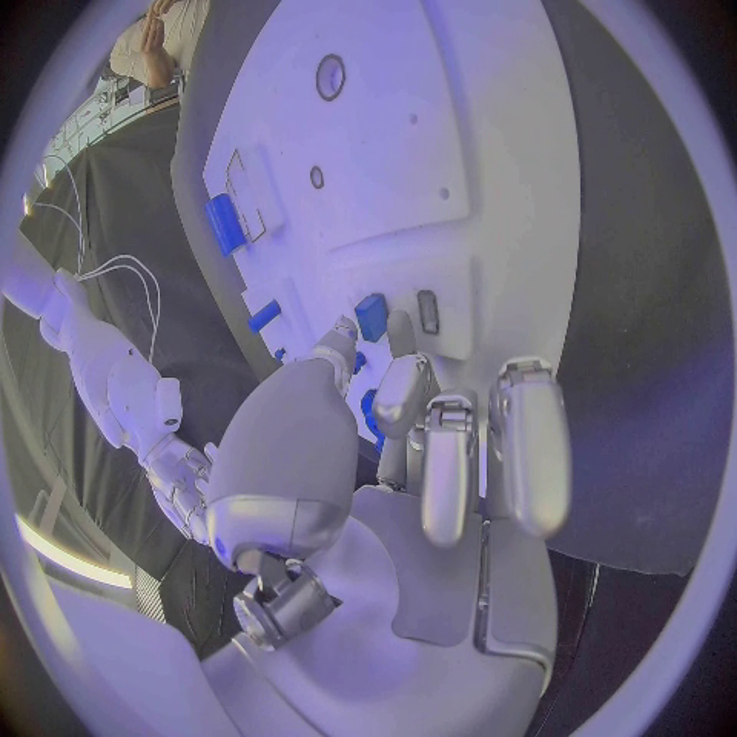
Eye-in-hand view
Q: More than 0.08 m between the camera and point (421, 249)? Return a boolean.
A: True
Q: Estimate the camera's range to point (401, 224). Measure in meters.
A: About 0.099 m.
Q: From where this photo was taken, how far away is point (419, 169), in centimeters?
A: About 7.8 cm.
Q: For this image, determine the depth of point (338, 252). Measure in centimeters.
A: About 14.3 cm.
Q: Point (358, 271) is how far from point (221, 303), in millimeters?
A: About 548 mm.
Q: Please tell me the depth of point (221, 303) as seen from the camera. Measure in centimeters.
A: About 48.3 cm.
